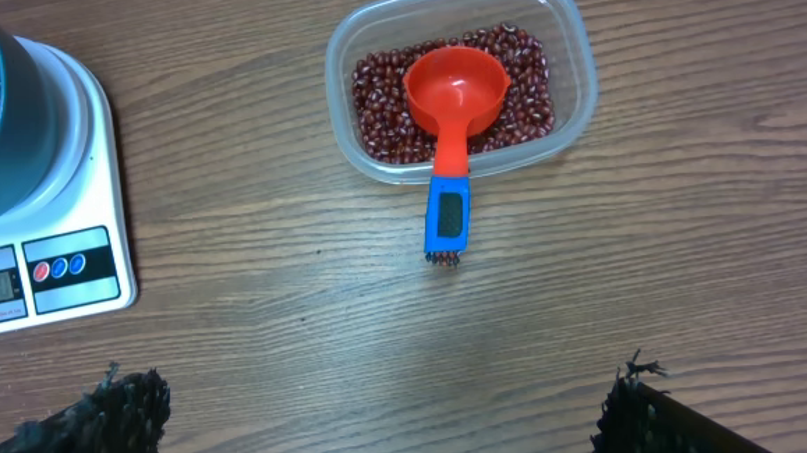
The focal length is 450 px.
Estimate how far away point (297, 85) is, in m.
0.356
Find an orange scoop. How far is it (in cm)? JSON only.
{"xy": [456, 77], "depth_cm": 31.6}
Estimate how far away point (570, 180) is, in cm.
33.2
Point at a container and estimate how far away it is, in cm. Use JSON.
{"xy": [431, 13], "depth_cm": 29.0}
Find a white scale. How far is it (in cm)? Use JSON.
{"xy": [38, 264], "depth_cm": 33.3}
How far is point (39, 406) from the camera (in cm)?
34.1
